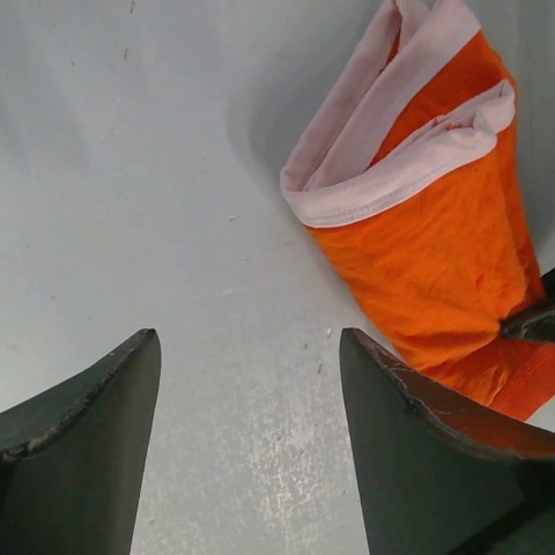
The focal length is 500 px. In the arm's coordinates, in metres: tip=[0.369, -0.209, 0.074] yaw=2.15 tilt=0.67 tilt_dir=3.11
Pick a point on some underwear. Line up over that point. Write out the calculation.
Underwear: at (398, 174)
Spot straight below the gripper: (184, 278)
Error right in the picture ≈ 0.067 m
Error up in the picture ≈ 0.044 m
Picture right, in the arm's axes = (cos(yaw), sin(yaw)) = (cos(2.15), sin(2.15)) = (-0.547, 0.837)
Picture up, in the arm's axes = (-sin(yaw), cos(yaw)) = (-0.837, -0.547)
Move = error right * picture right + error up * picture up = 0.067 * (-0.547, 0.837) + 0.044 * (-0.837, -0.547) = (-0.073, 0.032) m
New position = tip + move = (0.369, -0.209) + (-0.073, 0.032) = (0.296, -0.177) m
Distance to move = sqrt((-0.073)^2 + 0.032^2) = 0.080 m
Lined up already (within 0.02 m)? 0.080 >= 0.02, so no
